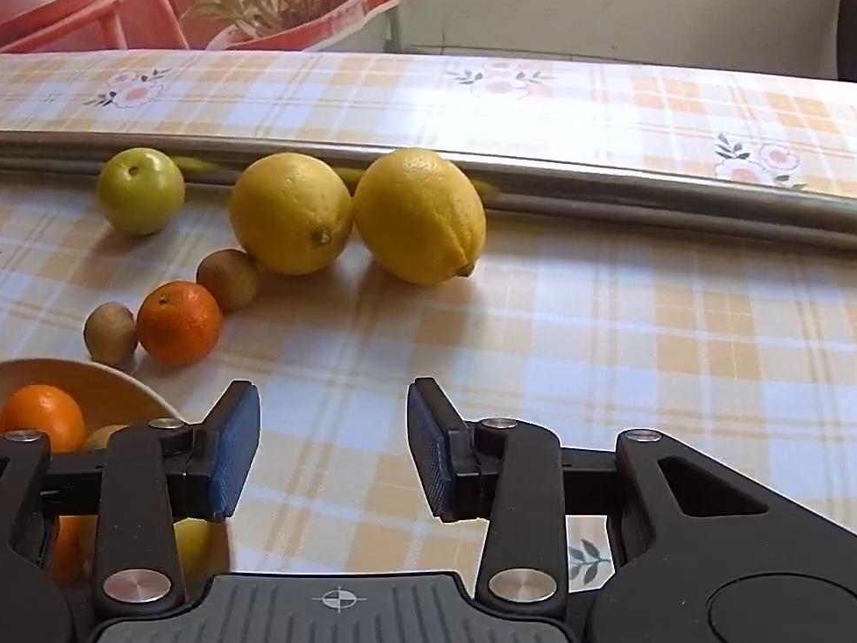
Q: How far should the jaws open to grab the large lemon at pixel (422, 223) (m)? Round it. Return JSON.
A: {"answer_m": 0.05}
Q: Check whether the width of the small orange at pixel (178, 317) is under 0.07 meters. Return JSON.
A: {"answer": true}
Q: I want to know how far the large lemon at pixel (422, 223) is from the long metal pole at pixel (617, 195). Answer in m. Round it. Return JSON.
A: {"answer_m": 0.11}
